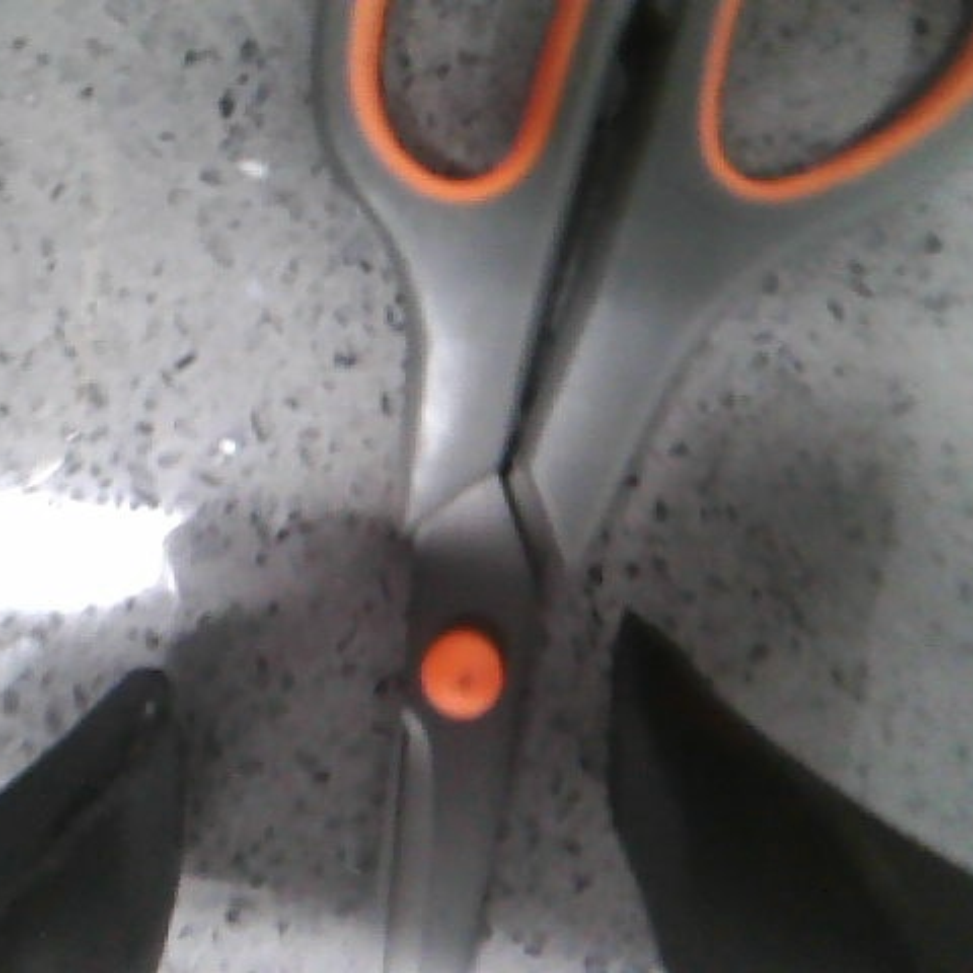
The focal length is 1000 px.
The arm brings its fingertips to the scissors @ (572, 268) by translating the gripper 1.9 centimetres to the right, 5.1 centimetres up and 2.0 centimetres forward.
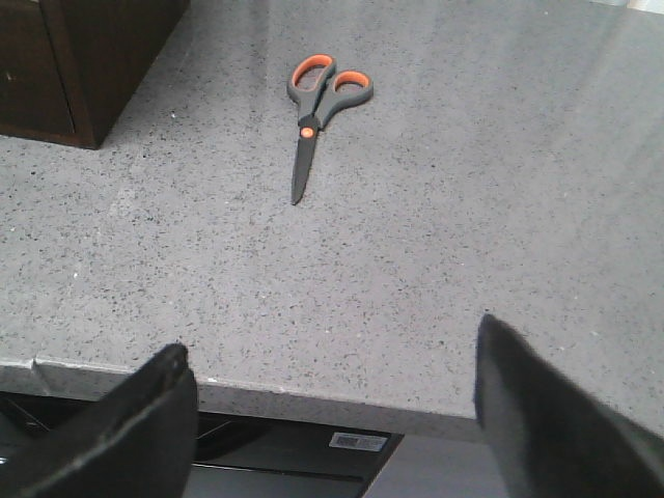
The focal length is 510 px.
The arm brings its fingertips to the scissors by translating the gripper 1.2 centimetres to the left, 2.4 centimetres up and 37.5 centimetres forward.
